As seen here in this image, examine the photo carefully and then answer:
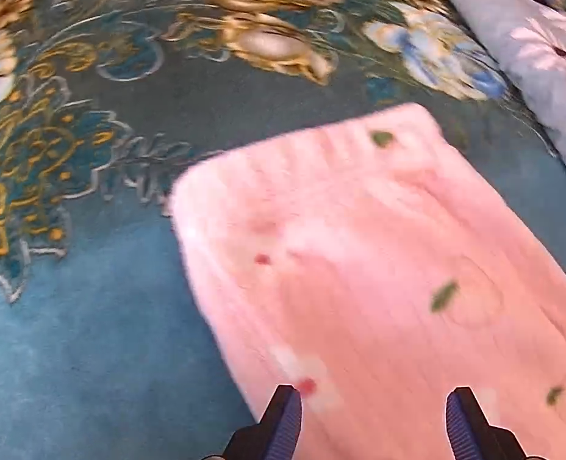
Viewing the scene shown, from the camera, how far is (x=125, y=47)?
0.29 meters

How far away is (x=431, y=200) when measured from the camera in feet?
0.66

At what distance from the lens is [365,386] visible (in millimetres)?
160

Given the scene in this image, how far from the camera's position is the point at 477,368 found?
6.92 inches

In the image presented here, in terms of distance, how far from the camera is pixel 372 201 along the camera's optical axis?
190 millimetres

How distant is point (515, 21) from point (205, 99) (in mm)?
420

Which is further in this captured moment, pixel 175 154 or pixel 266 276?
pixel 175 154

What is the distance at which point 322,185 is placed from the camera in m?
0.19

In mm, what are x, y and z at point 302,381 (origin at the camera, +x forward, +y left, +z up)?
(153, -7, -65)

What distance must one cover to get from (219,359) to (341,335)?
0.07 metres

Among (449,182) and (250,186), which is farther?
(449,182)

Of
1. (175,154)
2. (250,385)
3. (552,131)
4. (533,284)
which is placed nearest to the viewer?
(250,385)

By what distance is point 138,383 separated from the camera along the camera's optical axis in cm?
16.9

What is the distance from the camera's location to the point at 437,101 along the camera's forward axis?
1.136 feet

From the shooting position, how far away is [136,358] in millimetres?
175

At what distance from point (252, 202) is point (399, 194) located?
80mm

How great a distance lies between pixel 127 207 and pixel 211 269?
9.0 centimetres

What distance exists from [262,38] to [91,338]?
11.78 inches

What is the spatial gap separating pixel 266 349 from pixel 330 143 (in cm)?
10.7

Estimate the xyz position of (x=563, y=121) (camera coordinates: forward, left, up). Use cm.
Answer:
(34.0, -31.6, 14.7)

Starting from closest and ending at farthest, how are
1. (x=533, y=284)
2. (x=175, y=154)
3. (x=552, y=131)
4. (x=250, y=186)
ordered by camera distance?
1. (x=250, y=186)
2. (x=533, y=284)
3. (x=175, y=154)
4. (x=552, y=131)

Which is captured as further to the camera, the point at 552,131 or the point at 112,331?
the point at 552,131

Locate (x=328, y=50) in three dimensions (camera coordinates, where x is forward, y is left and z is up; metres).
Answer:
(0.348, -0.036, 0.182)
